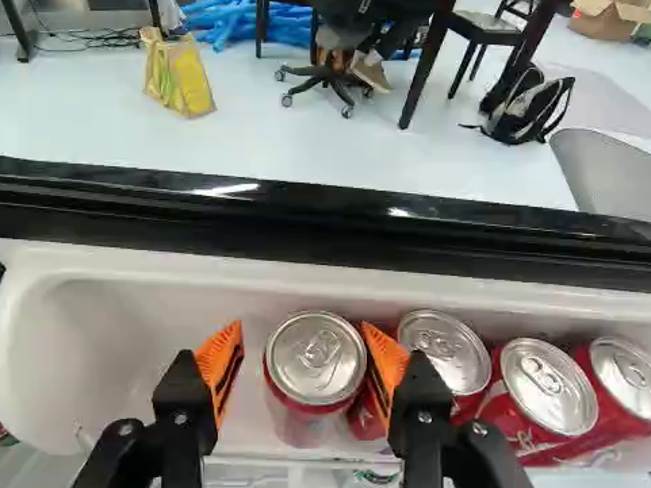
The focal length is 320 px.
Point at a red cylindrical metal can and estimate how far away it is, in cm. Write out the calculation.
Pixel: (313, 353)
Edge pixels: (265, 379), (362, 379)
Size in the image = 362 - 265 = 97 px
True size: about 4.9 cm
Distance from the camera = focal length * true size / size in the image = 320 * 4.9 / 97 = 16.2 cm
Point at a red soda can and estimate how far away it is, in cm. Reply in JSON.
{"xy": [455, 350], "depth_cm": 18.8}
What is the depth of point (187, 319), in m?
0.217
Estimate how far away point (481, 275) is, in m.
0.174
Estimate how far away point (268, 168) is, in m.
1.568
